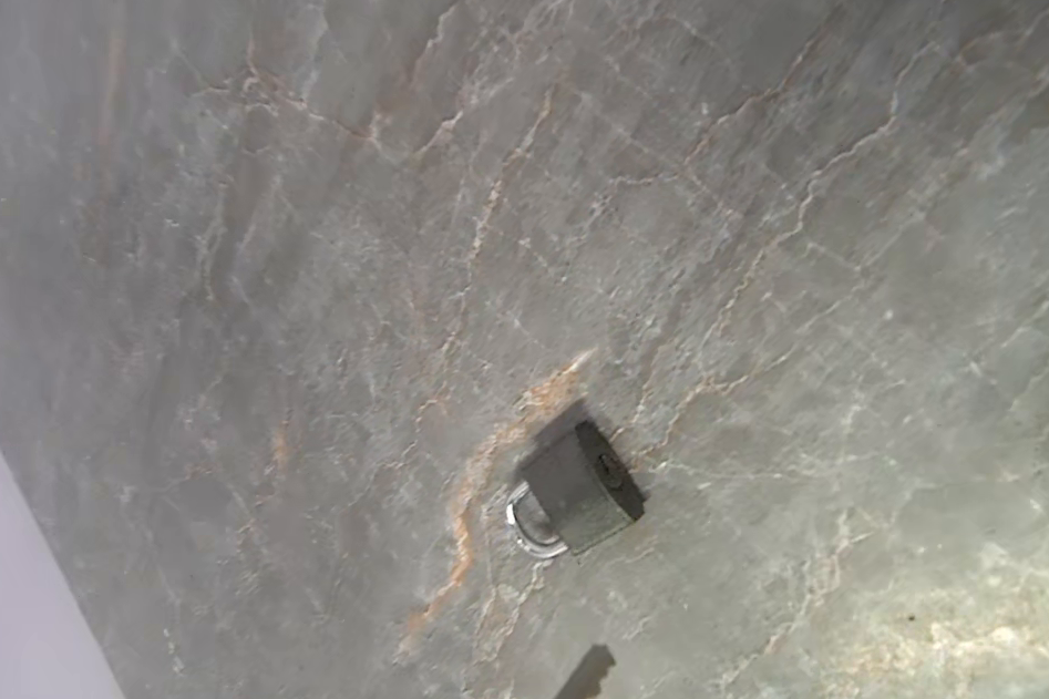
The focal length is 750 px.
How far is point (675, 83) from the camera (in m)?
0.185
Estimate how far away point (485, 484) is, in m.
0.270
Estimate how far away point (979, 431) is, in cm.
16.5
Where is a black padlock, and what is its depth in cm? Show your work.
Position in the image: (576, 478)
Endpoints: (538, 451), (597, 543)
Size in the image = √((597 − 538)² + (543 − 451)²) = 109 px
Actual size ≈ 3.2 cm
Depth = focal length × actual size / size in the image = 750 × 3.2 / 109 = 22.0 cm
